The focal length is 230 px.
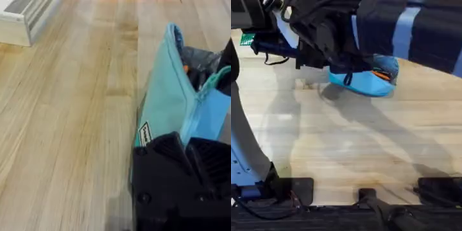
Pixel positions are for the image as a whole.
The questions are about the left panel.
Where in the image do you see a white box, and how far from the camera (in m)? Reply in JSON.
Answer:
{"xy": [3, 16], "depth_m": 0.368}

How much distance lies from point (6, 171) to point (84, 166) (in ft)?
0.275

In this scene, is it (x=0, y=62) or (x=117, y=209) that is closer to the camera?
(x=117, y=209)

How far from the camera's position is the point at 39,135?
29.4cm

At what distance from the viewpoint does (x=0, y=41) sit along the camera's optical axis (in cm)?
40.4

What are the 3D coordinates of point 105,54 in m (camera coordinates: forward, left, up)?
(0.407, 0.017, 0.106)

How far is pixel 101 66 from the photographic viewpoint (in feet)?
1.263

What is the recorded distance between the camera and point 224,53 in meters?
0.221

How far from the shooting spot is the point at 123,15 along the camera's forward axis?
0.496 meters

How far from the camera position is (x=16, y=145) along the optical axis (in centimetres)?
28.3

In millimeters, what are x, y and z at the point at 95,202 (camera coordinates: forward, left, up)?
(245, 21, -91)

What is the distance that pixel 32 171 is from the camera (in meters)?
0.264

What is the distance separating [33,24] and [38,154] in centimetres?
24.5

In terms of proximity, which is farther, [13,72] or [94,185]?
[13,72]

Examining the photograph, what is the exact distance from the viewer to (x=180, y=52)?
13.38 inches

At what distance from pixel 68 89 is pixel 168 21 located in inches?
11.18

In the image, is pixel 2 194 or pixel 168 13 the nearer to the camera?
pixel 2 194

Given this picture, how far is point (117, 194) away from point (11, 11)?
0.321 m
